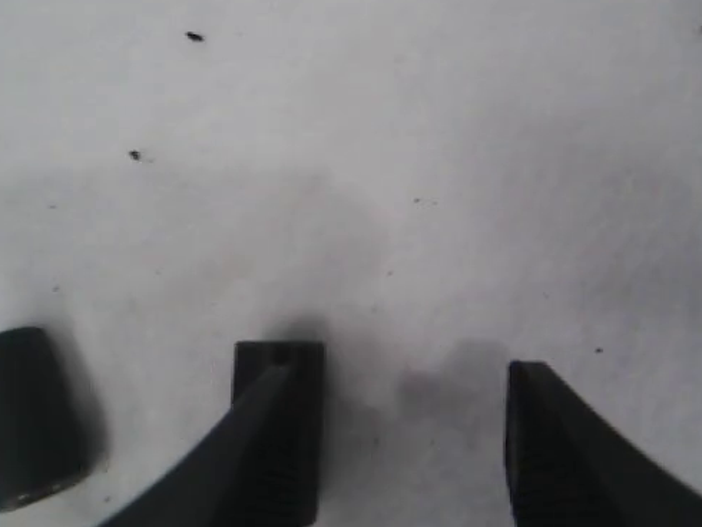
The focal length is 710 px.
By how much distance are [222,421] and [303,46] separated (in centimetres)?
9.7

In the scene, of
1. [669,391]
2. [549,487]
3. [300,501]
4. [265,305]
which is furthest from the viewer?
[265,305]

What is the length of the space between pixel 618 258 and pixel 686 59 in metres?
0.044

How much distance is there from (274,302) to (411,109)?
52 millimetres

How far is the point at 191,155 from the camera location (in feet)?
0.544

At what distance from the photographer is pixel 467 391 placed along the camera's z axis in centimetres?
14.3

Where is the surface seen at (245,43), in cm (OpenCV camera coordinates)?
(-2.5, -5.2, 16.7)

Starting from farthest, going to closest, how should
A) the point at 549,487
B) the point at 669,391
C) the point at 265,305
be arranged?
the point at 265,305, the point at 669,391, the point at 549,487

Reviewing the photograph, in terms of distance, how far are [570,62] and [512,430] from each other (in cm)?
8.1

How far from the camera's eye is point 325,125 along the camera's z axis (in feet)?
0.522

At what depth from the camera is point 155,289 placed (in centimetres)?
16.3

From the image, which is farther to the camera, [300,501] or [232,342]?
[232,342]

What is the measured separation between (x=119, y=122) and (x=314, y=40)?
0.051 meters

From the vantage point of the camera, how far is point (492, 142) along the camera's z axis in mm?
150

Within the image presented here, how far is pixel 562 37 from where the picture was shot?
0.489 ft

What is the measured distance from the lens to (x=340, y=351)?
151 millimetres

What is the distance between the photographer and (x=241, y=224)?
0.527 feet

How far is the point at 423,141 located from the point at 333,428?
64mm

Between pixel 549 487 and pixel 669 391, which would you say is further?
pixel 669 391

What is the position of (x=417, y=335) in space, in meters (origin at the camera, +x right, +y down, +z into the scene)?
(0.014, 0.015, 0.147)

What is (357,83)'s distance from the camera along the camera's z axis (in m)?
0.159

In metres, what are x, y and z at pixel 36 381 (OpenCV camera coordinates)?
(-0.063, 0.024, 0.150)

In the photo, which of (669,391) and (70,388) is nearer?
(669,391)
